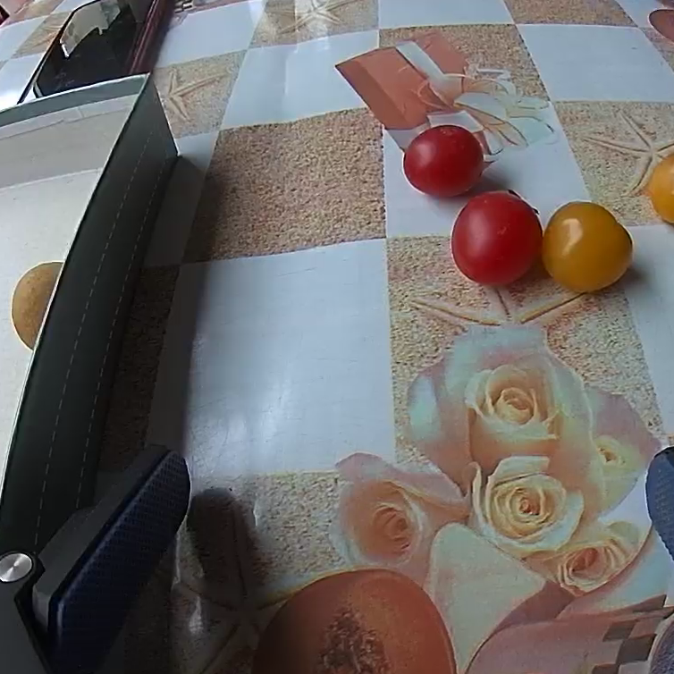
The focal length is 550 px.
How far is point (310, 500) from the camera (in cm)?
11.4
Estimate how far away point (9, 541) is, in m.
0.075
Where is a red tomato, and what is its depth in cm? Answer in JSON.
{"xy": [497, 228], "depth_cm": 13.3}
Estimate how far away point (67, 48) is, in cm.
25.0
